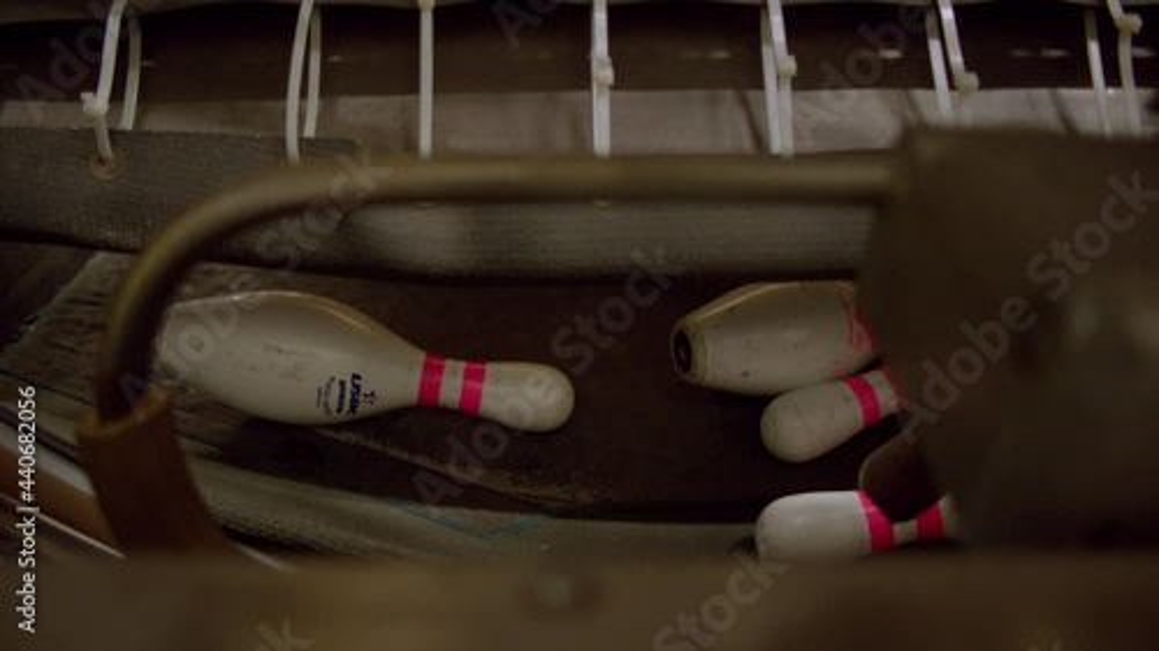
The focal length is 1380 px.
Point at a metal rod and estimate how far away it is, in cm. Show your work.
Location: (446, 188)
Opposite edges: (126, 279), (891, 154)
Apparent size = √((891 - 126)² + (279 - 154)²) = 775 px
Physical size ≈ 45.2 cm
Distance from the camera = focal length · physical size / apparent size = 1380 · 45.2 / 775 = 80.5 cm
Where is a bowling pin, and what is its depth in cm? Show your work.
Location: (339, 367)
Opposite edges: (163, 334), (571, 404)
Apparent size = √((571 - 163)² + (404 - 334)²) = 414 px
Physical size ≈ 38.3 cm
Distance from the camera = focal length · physical size / apparent size = 1380 · 38.3 / 414 = 127.7 cm
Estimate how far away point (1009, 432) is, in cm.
77.9
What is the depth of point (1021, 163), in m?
0.795
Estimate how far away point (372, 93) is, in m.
1.182
